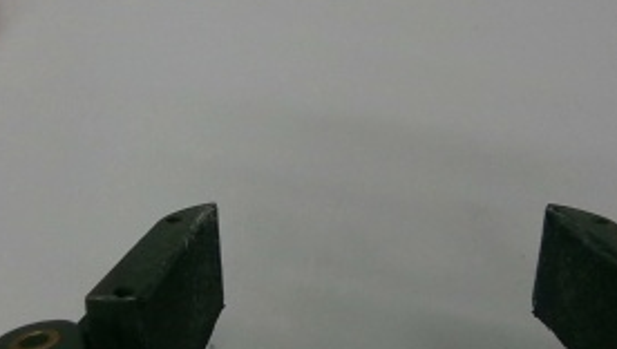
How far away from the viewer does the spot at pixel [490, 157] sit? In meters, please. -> 0.156 meters
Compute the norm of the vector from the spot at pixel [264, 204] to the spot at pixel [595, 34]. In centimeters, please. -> 15.4 centimeters
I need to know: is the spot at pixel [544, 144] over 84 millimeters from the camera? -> yes
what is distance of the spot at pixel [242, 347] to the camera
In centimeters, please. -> 11.9 centimeters
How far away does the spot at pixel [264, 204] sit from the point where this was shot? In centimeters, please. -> 14.6 centimeters
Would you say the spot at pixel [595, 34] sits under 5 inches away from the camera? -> no
